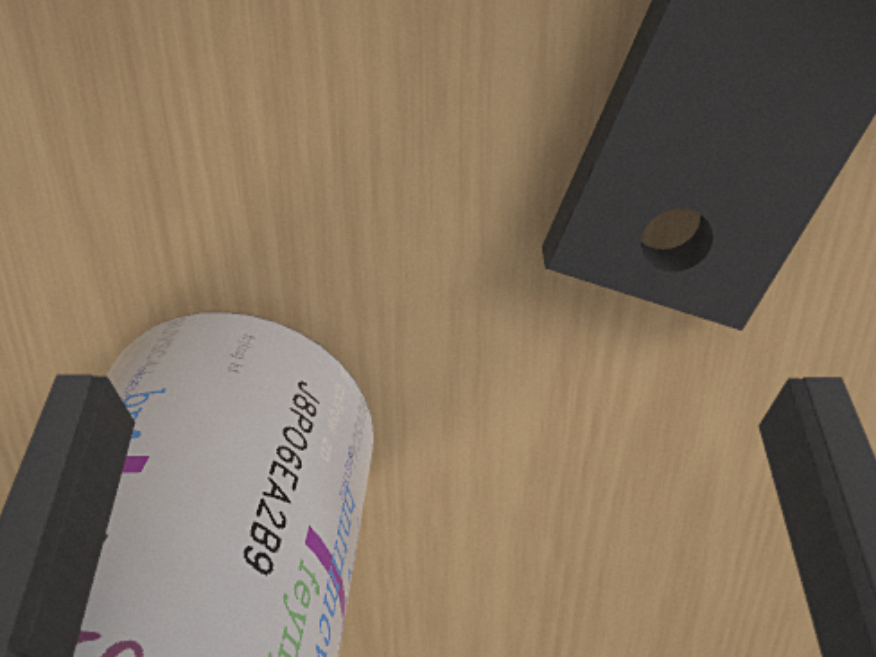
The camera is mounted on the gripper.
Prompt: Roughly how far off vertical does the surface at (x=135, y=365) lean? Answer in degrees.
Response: 0°

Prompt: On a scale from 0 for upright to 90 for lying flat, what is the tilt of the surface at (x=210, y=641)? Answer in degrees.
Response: 0°

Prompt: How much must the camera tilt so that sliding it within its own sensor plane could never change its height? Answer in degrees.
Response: 32°

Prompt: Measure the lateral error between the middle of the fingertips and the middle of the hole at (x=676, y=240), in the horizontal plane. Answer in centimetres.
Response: 5.0 cm

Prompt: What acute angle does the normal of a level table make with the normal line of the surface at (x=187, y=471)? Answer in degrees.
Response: 90°

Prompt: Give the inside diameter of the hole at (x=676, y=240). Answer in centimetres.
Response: 1.6 cm

